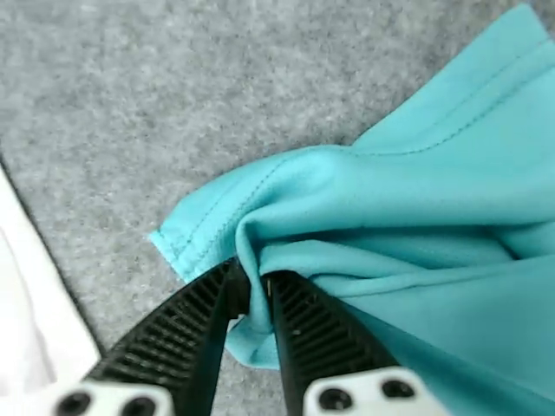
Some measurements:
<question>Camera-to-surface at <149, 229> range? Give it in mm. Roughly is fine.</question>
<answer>140 mm.</answer>
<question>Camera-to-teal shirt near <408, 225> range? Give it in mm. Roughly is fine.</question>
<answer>124 mm.</answer>
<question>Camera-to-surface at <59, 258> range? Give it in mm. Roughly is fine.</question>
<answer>145 mm.</answer>
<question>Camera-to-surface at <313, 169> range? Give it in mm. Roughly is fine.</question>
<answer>120 mm.</answer>
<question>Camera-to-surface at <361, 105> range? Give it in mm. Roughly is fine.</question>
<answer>129 mm.</answer>
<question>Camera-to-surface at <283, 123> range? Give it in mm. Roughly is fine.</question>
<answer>131 mm.</answer>
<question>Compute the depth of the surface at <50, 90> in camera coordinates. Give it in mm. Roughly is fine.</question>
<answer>137 mm.</answer>
